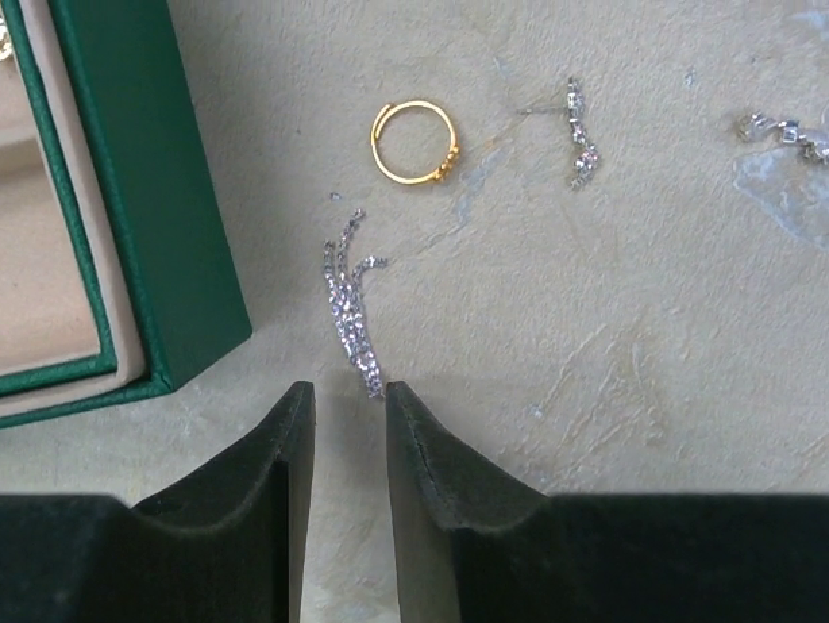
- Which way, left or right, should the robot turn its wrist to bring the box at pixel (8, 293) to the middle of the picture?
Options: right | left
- left
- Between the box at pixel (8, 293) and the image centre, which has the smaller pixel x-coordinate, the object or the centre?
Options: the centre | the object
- the object
